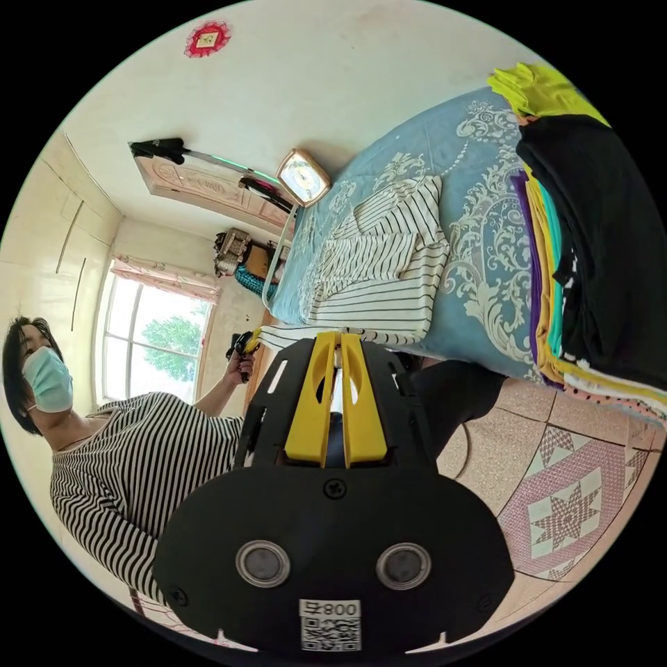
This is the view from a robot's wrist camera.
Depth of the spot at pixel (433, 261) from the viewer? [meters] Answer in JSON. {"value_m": 0.444}
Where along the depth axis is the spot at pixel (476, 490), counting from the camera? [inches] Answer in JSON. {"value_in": 25.5}
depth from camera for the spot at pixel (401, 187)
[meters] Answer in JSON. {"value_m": 0.587}
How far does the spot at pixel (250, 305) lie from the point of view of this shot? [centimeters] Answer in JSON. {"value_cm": 402.2}
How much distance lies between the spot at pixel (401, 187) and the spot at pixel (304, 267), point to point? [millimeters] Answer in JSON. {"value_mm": 810}
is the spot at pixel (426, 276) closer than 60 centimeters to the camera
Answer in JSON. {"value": true}
